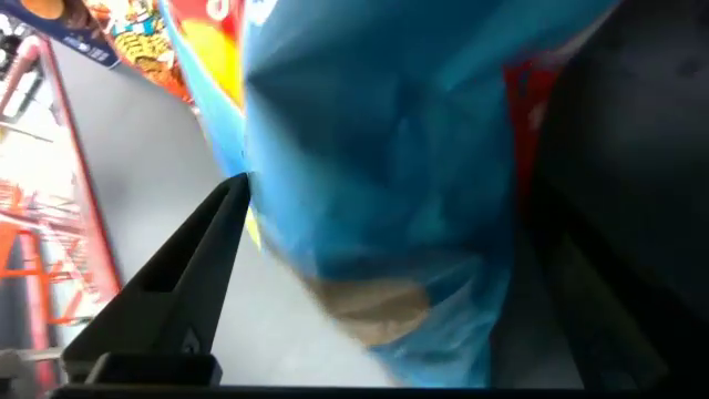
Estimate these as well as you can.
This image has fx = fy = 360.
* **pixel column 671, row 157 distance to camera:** 0.12 m.
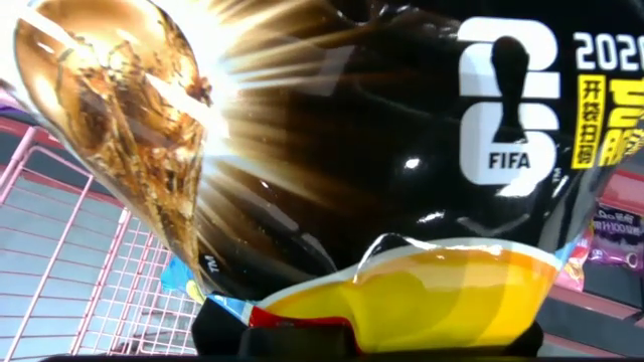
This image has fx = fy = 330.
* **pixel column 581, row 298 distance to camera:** 0.70 m.
